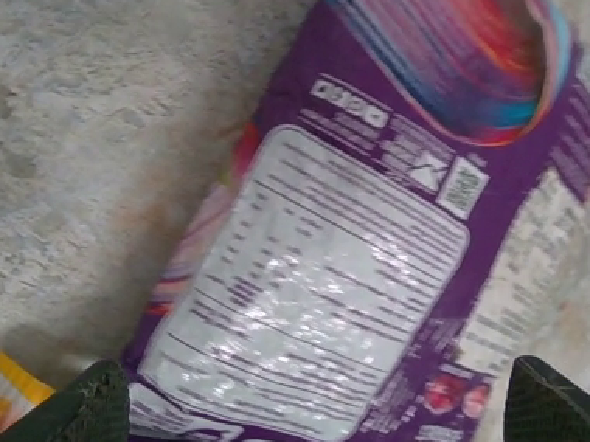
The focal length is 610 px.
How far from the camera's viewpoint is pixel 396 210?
13.3 cm

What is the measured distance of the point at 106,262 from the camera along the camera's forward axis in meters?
0.135

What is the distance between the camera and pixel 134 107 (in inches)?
5.07

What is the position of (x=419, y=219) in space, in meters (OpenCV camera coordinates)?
(0.028, 0.000, 0.137)

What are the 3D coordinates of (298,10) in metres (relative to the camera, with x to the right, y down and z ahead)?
(0.001, -0.051, 0.143)

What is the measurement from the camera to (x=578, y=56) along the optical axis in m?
0.159

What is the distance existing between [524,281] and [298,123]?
0.307ft

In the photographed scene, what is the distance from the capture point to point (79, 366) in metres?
0.138

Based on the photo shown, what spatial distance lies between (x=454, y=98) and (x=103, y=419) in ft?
0.311

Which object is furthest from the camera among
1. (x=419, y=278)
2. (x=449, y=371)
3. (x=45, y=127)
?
(x=449, y=371)

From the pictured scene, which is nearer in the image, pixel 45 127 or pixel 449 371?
pixel 45 127

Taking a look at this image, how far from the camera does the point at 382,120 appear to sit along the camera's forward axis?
127mm

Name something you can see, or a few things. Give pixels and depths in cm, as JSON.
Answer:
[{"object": "purple packet", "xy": [373, 272], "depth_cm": 13.6}]

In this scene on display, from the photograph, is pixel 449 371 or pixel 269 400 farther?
pixel 449 371

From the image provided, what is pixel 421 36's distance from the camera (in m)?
0.126

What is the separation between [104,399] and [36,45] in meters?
0.069

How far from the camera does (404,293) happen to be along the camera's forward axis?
143 millimetres
